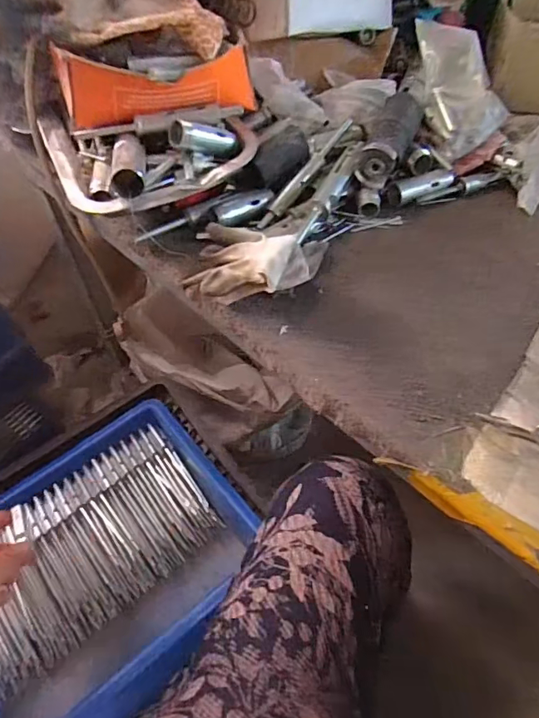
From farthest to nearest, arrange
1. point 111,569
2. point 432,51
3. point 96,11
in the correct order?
point 111,569 > point 432,51 > point 96,11

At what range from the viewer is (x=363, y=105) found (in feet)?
1.73

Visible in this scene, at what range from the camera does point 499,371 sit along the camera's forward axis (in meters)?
0.39

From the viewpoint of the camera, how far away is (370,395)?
369 mm

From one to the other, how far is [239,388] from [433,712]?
57.9cm

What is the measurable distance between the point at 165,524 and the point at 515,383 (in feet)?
1.41

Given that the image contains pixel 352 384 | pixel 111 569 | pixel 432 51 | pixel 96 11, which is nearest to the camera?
pixel 352 384

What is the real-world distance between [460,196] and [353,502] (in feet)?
1.14

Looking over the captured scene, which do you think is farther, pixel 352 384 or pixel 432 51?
pixel 432 51

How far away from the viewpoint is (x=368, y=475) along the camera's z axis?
43.1 cm

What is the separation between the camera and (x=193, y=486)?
605 mm

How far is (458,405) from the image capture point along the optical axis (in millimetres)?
368

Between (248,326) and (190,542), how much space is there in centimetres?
33.1

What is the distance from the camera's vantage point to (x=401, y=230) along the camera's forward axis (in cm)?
49.1

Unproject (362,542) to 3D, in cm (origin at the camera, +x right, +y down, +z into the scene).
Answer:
(7.7, 15.2, 40.0)

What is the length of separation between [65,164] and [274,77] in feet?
0.81

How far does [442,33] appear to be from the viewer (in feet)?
1.68

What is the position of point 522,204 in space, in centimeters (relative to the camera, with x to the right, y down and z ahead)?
(27.0, -16.4, 51.3)

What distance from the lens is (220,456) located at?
699mm

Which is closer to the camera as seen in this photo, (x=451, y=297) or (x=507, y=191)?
(x=451, y=297)

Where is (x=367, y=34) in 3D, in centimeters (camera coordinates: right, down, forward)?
(11.1, -37.0, 54.9)

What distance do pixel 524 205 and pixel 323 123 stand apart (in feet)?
0.77

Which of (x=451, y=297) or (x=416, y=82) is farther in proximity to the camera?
(x=416, y=82)
